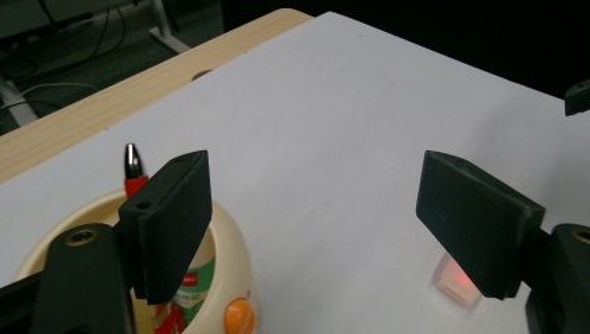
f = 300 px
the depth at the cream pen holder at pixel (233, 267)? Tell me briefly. Its depth is about 0.131 metres.
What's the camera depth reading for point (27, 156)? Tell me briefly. The camera is 0.314 metres from point (27, 156).
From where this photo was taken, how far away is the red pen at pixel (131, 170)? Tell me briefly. 0.147 metres, roughly.
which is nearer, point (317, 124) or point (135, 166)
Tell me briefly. point (135, 166)
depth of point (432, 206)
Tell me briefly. Approximately 0.094 metres.
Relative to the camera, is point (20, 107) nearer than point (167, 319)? no
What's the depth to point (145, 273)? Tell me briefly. I'd say 0.069 metres.
